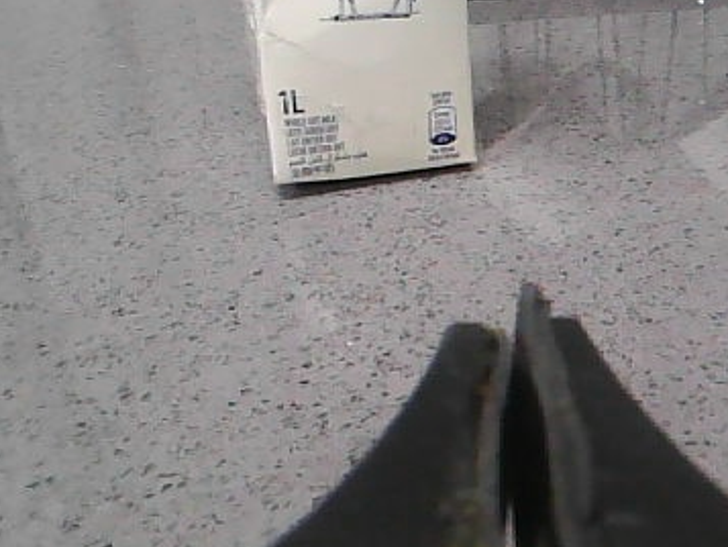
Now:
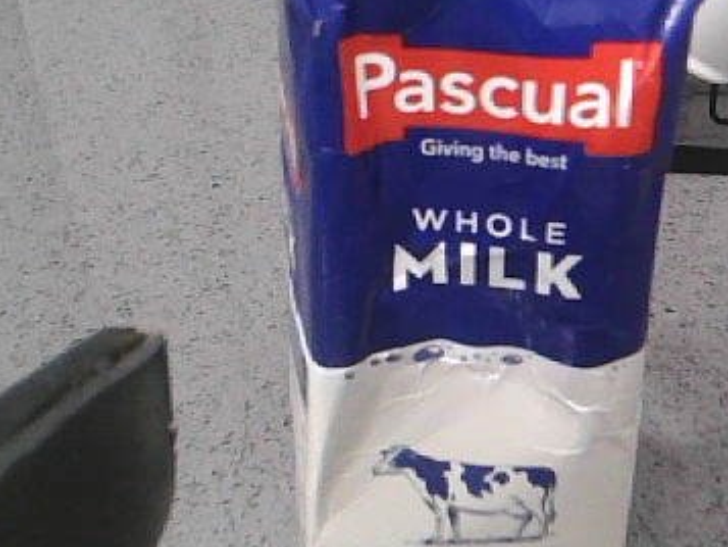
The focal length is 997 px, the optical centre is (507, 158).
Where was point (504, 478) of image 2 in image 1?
out of view
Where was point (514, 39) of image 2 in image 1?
out of view
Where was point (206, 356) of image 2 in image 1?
[168, 97]
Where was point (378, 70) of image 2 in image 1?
out of view
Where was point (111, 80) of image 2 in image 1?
[60, 1]
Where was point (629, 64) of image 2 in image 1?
out of view
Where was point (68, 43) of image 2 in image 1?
out of view
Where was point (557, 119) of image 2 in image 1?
out of view
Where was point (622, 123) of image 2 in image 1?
out of view
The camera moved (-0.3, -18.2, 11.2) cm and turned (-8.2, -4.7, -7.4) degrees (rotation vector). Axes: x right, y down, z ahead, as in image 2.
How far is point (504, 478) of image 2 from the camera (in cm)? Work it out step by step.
In image 1: out of view, so can't triangulate
Depth ≈ 21.0 cm
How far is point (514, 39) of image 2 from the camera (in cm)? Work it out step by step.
In image 1: out of view, so can't triangulate
Depth ≈ 16.3 cm
